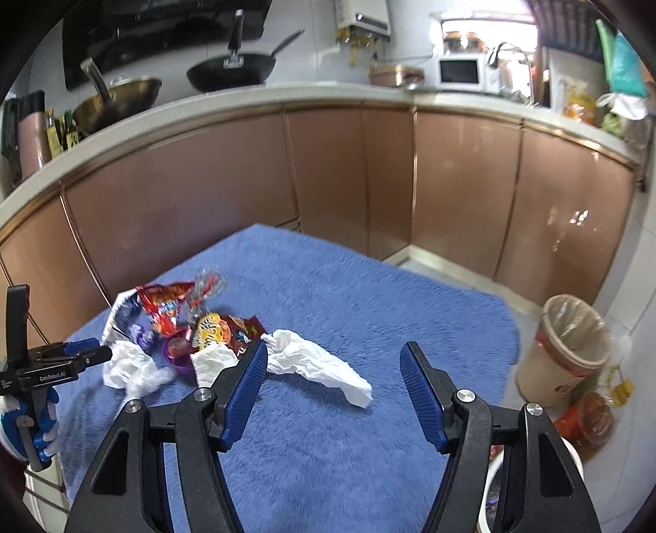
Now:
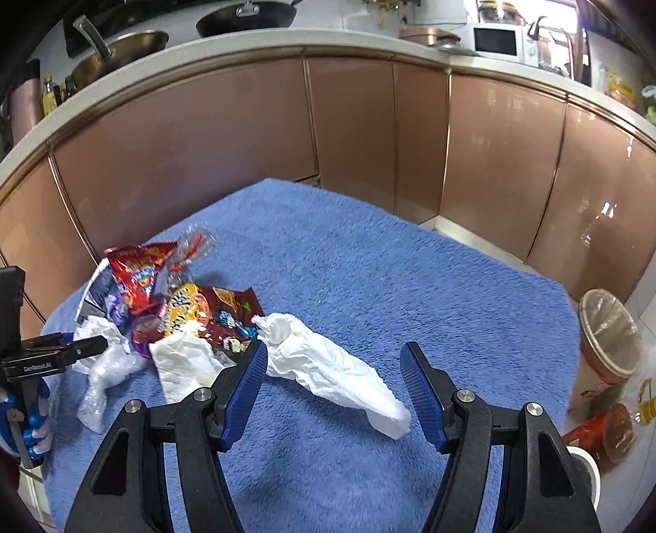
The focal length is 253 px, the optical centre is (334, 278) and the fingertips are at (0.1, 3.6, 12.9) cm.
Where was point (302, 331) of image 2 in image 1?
[298, 339]
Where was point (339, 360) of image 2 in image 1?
[323, 356]
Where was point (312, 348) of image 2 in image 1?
[305, 348]
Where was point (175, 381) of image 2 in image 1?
[208, 381]
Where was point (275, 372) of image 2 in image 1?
[280, 369]
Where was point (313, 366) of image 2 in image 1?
[306, 359]
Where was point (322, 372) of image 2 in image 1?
[313, 362]
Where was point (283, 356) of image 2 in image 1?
[286, 355]
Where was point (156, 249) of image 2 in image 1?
[177, 287]
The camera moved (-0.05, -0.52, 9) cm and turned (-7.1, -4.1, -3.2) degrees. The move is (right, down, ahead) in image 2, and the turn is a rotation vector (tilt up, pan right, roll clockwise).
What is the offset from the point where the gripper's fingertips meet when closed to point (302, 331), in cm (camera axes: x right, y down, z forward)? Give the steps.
Match in image 1: (298, 339)
Lens distortion: small
Without the rotation = (298, 339) rotated by (7.1, 4.1, 3.2) degrees = (315, 305)
Parallax in y = 305 − 331 = -26 px
Pixels from centre = 305 − 278 = 27 px
Depth = (focal length × move down − pixels from centre × move ahead) / parallax = (253 × (-0.52) − 27 × 9) / (-26) = (-131.56 − 243) / (-26) = -374.56 / (-26) = 14.4 cm
Right of the camera = (x − centre x) × depth / focal length = (302 − 334) × 14.4 / 253 = -1.8 cm
Down from the camera = (y − centre y) × depth / focal length = (331 − 278) × 14.4 / 253 = 3.0 cm
From the fingertips = (right, down, depth) − fingertips = (-1.8, 3.0, 14.4) − (0.1, 3.6, 12.9) = (-1.9, -0.6, 1.5) cm
Between the fingers? no
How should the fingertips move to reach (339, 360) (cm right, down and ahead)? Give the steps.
Match in image 1: (323, 356)
Lens distortion: small
Without the rotation = (323, 356) rotated by (7.1, 4.1, 3.2) degrees = (338, 322)
Parallax in y = 322 − 360 = -38 px
Pixels from centre = 322 − 278 = 44 px
Depth = (focal length × move down − pixels from centre × move ahead) / parallax = (253 × (-0.52) − 44 × 9) / (-38) = (-131.56 − 396) / (-38) = -527.56 / (-38) = 13.9 cm
Right of the camera = (x − centre x) × depth / focal length = (339 − 334) × 13.9 / 253 = 0.3 cm
Down from the camera = (y − centre y) × depth / focal length = (360 − 278) × 13.9 / 253 = 4.5 cm
From the fingertips = (right, down, depth) − fingertips = (0.3, 4.5, 13.9) − (0.1, 3.6, 12.9) = (0.2, 0.9, 1.0) cm
Between the fingers? maybe
